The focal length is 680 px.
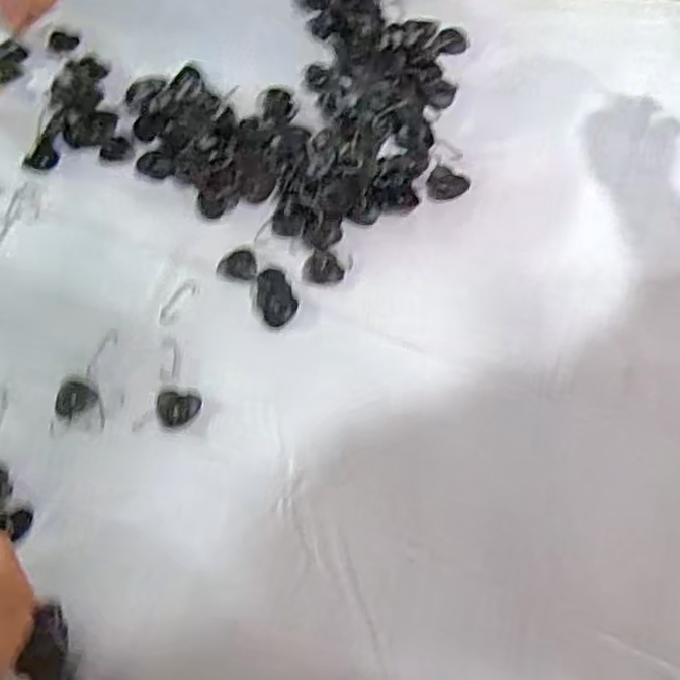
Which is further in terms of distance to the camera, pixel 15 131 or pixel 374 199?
pixel 15 131

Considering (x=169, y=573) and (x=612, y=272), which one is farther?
(x=612, y=272)

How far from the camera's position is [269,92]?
690mm

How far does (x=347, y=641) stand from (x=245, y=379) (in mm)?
215

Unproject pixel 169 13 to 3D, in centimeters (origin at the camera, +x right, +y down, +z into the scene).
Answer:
(-19.0, -36.4, 75.9)

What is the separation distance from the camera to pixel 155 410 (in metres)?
0.557

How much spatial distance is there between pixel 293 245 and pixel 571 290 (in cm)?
24.8

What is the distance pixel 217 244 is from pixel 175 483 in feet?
0.719

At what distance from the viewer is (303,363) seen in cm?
57.1

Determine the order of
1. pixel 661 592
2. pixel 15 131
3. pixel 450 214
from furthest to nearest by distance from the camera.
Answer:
pixel 15 131 > pixel 450 214 > pixel 661 592

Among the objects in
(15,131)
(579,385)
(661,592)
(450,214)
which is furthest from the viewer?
(15,131)

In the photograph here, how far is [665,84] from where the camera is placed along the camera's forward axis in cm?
66.8

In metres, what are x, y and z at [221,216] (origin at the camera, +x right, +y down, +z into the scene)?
(-0.111, -0.116, 0.635)

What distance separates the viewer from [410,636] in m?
0.484

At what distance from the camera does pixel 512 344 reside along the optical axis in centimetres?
57.8

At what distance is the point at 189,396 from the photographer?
56.2 centimetres

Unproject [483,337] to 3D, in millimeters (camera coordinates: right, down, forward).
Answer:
(122, -2, 581)

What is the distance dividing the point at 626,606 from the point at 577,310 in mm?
240

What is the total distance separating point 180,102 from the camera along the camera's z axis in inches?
26.86

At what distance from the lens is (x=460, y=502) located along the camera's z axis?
0.529 meters

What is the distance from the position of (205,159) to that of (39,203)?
0.166 meters

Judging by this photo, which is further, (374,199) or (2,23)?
(2,23)

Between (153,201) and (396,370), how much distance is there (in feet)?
0.937
